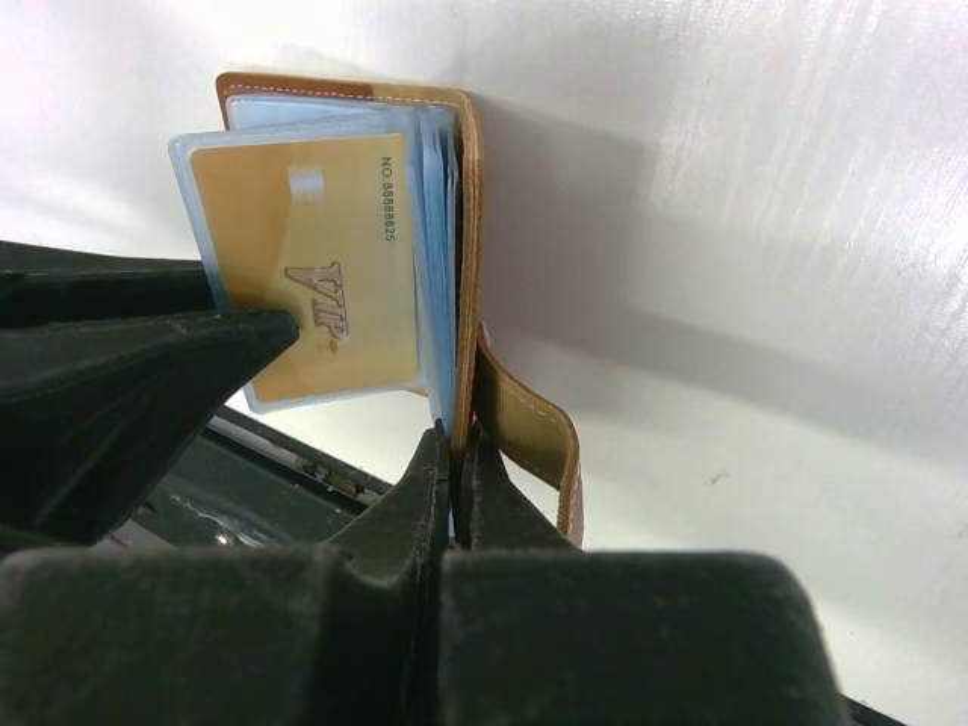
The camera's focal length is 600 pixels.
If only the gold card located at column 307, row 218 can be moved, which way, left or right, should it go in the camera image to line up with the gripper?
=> right
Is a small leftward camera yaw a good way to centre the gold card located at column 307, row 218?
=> yes
